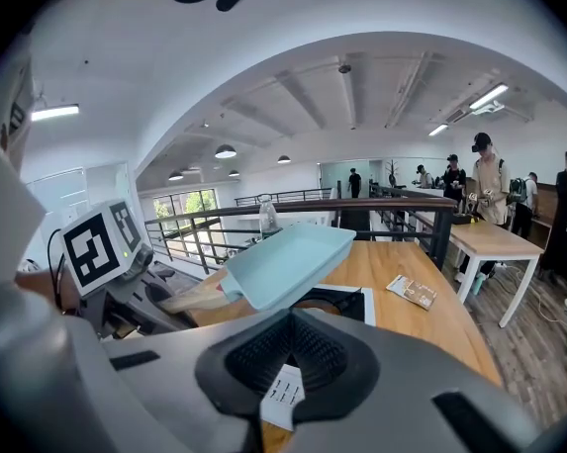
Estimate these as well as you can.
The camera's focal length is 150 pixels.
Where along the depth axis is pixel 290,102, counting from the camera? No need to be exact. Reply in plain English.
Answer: Relative to the camera, pixel 290,102 sits at a depth of 3.3 m.
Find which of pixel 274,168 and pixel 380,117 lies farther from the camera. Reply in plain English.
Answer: Of the pair pixel 274,168 and pixel 380,117, the one farther out is pixel 274,168.
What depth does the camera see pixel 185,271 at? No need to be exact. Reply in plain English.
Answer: Looking through the camera, pixel 185,271 is about 2.1 m away.
